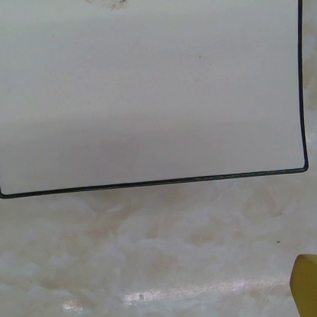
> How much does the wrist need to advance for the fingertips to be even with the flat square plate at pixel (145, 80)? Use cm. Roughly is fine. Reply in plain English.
The forward offset of the flat square plate at pixel (145, 80) from the gripper's fingertips along the gripper's pointing direction is 14 centimetres.
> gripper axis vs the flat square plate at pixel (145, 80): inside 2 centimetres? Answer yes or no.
No
